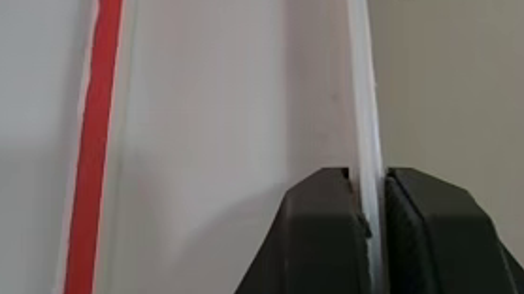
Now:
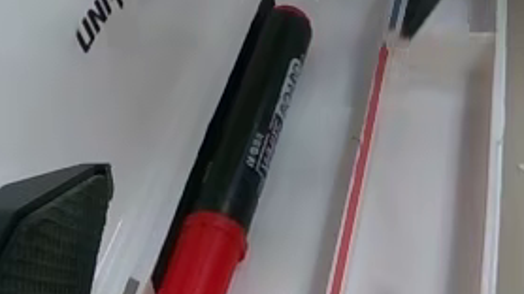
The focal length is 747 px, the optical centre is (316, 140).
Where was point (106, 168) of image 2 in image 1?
on the gripper
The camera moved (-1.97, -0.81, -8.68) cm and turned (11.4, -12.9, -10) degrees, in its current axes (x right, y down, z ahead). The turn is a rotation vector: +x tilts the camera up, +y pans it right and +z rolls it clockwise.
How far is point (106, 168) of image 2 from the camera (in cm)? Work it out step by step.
Match in image 1: it moves with the camera, so can't triangulate
Depth ≈ 10.3 cm
